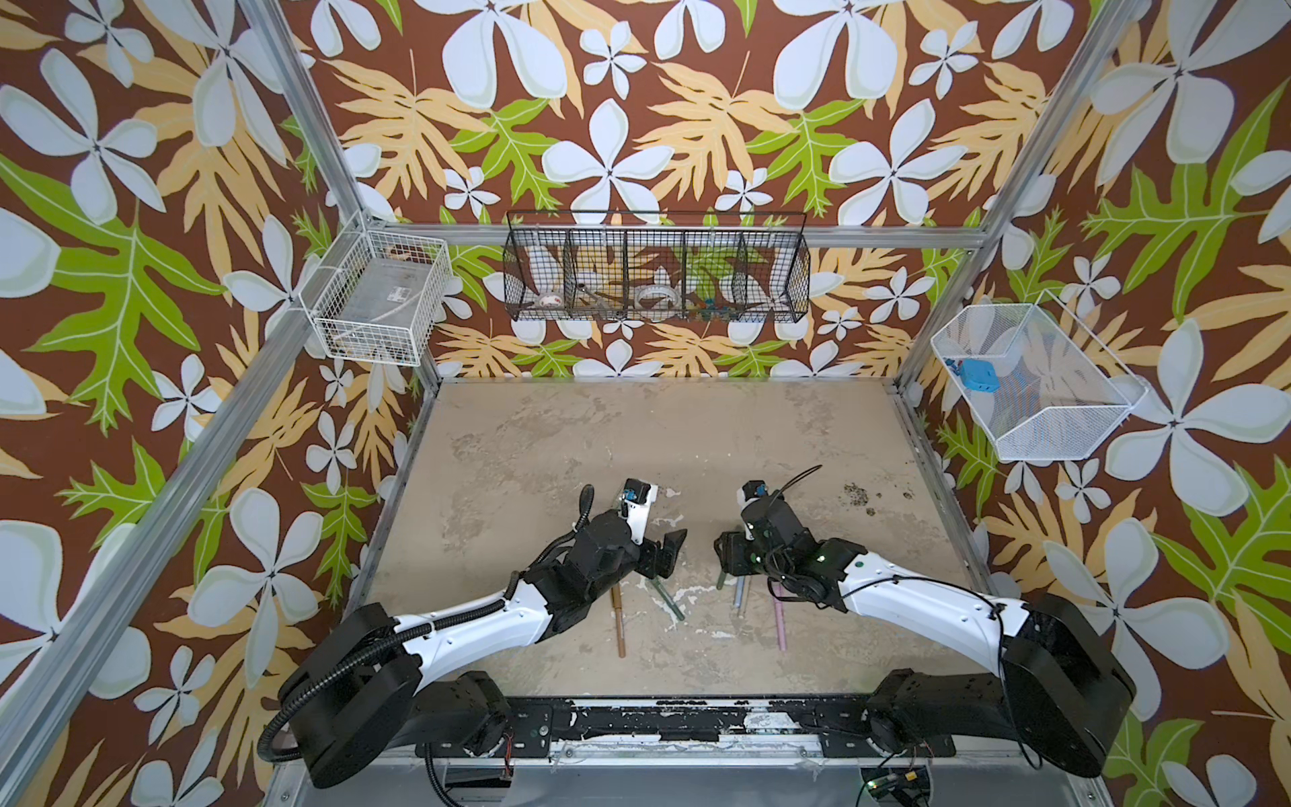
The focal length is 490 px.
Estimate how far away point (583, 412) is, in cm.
116.6
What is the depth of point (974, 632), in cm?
46.7
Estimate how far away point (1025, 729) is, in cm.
45.3
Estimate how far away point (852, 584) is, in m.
0.57
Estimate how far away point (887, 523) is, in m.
0.99
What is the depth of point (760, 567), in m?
0.73
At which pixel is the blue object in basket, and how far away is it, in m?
(977, 376), 0.867 m
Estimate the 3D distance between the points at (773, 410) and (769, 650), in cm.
54.5
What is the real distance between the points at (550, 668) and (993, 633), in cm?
63.6
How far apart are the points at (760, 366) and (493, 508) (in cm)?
72.0
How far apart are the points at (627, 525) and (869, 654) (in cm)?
50.6
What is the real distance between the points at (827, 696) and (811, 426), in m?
0.56
